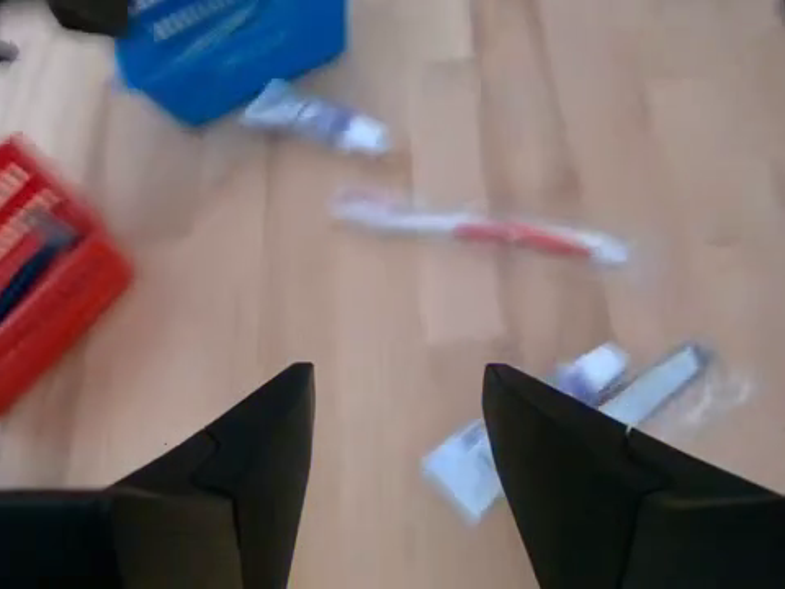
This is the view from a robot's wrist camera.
To guide a person at the camera from the small tube seen at (x=314, y=120) to the red-and-white toothbrush seen at (x=483, y=233), do I say go left or right?
(A) right (B) left
A
Moving a pointer leftward across the image, is the red-and-white toothbrush seen at (x=483, y=233) reached after the small tube seen at (x=314, y=120)?
(A) no (B) yes
A
